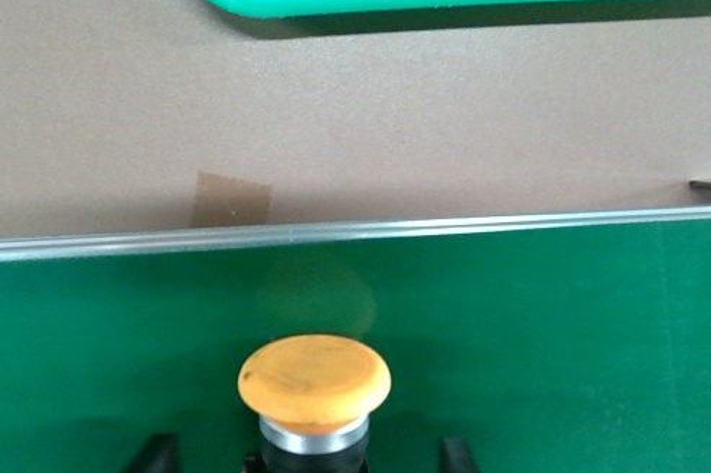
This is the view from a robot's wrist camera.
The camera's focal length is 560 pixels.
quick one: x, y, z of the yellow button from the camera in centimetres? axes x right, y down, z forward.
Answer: [-0.9, 3.1, 13.7]
